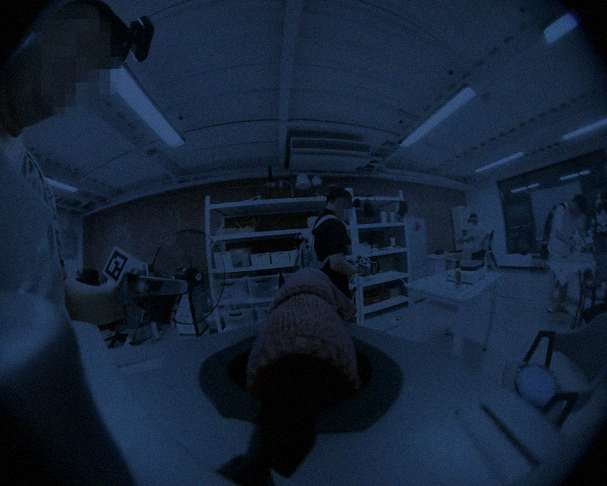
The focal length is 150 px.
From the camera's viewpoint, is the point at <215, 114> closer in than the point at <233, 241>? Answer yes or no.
Yes.
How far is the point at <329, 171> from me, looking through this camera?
Roughly 2.66 m.
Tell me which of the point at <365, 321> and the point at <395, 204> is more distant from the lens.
The point at <395, 204>.
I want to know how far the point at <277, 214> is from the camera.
Roughly 2.59 m.
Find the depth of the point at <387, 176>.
Roughly 2.75 m.
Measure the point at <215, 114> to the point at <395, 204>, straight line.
Roughly 3.22 m.
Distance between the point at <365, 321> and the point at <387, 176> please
Roughly 2.79 m.
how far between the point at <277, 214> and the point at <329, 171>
Roughly 1.26 m.
